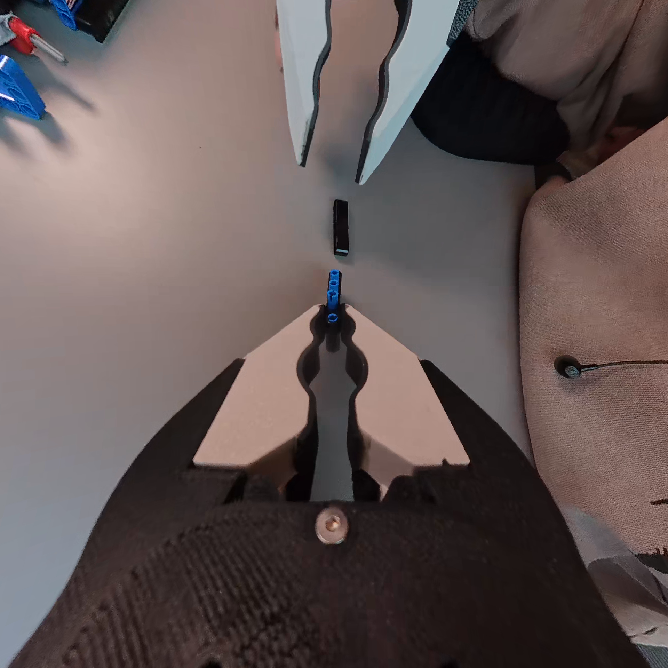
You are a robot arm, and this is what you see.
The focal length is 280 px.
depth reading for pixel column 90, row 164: 14.7 cm
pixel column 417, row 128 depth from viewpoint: 23.3 cm
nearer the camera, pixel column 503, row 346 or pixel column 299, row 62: Pixel column 299, row 62
